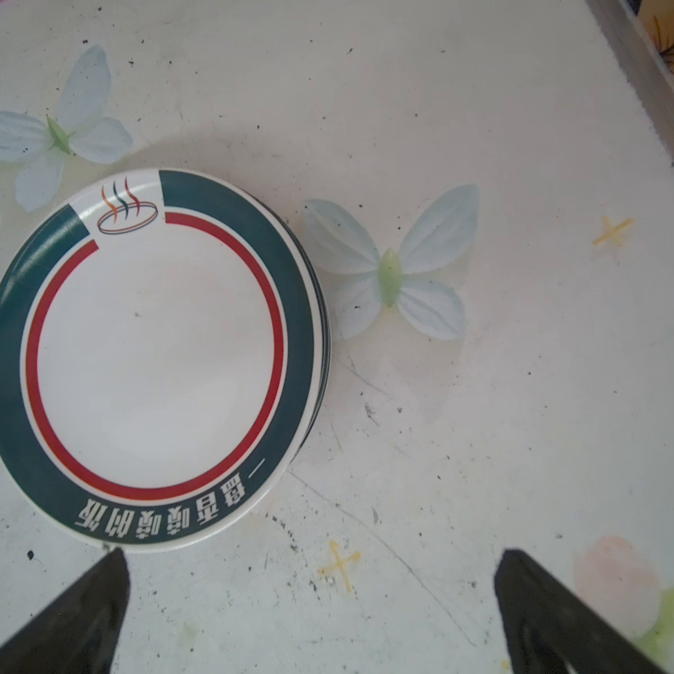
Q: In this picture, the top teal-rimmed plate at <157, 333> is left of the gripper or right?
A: left
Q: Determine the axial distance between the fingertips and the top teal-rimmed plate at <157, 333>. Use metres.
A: 0.127 m
